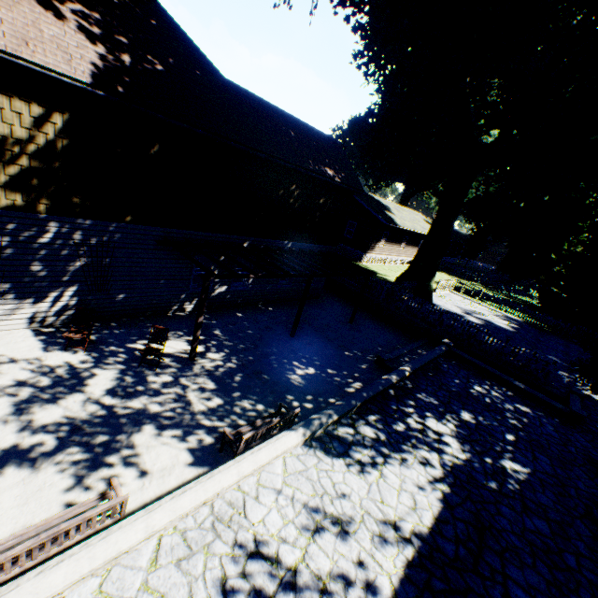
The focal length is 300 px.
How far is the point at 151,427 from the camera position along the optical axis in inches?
279

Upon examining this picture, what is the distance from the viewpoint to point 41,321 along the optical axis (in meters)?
9.17

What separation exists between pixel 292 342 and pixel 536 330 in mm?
22935

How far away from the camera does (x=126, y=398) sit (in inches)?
302

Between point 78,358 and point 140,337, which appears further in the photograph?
point 140,337

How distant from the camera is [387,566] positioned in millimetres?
4797

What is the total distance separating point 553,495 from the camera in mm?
7359

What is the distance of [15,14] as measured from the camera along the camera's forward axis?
22.6 feet

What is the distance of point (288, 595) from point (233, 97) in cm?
1460

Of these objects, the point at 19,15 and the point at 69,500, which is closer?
the point at 69,500

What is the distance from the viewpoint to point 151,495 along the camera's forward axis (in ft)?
18.8

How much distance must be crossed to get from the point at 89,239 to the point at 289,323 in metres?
8.59

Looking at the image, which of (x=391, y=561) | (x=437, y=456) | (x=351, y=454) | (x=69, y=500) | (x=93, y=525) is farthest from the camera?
(x=437, y=456)

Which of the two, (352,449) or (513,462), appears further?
(513,462)

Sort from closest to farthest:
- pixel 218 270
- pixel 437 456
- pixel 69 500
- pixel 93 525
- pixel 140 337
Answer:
pixel 93 525 → pixel 69 500 → pixel 437 456 → pixel 140 337 → pixel 218 270

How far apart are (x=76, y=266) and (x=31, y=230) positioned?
1455 millimetres

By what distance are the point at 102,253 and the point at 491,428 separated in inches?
529

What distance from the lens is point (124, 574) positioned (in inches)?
151

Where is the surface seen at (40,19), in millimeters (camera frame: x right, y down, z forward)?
(-6315, -6840, 7309)

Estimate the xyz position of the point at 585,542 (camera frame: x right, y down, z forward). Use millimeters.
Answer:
(6069, 5158, 6336)

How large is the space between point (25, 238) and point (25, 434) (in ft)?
16.9

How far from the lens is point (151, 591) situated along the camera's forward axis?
3752mm

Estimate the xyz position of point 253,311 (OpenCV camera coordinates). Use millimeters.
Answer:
(-2226, 620, 14688)
